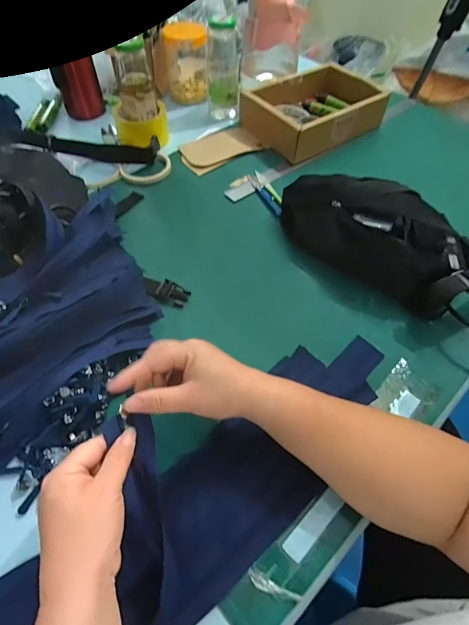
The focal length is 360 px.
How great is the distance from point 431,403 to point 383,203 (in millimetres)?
264

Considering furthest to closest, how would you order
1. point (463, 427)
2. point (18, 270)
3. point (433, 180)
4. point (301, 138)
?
1. point (463, 427)
2. point (433, 180)
3. point (301, 138)
4. point (18, 270)

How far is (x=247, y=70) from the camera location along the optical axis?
75.5 centimetres

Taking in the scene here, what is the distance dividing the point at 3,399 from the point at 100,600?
20.2 centimetres

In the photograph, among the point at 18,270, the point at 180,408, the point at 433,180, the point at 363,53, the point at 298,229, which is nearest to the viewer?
the point at 180,408

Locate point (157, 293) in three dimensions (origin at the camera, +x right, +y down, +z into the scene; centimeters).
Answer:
(-10.3, -2.6, 48.4)

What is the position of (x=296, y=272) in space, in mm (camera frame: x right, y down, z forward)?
(89, -57, 513)

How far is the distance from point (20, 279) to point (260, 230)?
0.335 meters

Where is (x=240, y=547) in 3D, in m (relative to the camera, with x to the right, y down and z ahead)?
(0.006, 0.211, 0.324)

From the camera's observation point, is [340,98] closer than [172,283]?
No

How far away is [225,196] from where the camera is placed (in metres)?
0.605

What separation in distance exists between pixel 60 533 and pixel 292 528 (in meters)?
0.199

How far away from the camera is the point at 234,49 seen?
0.672 metres

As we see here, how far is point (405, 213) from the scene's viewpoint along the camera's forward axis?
0.476m

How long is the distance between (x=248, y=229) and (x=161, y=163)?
0.736ft

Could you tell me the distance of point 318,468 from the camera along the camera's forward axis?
1.075ft

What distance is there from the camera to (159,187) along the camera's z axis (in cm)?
62.2

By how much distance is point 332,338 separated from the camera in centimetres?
45.6

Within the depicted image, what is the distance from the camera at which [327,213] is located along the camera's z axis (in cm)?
49.2

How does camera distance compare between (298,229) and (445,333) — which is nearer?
(445,333)

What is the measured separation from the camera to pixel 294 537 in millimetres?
332

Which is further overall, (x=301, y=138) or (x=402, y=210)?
(x=301, y=138)
